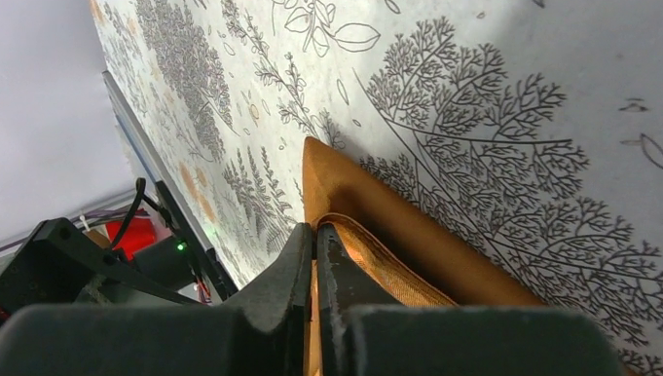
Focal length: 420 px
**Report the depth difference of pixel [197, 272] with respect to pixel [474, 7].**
roughly 39.4 centimetres

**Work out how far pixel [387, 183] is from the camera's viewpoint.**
roughly 13.9 centimetres

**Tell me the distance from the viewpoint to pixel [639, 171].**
roughly 7.6 centimetres

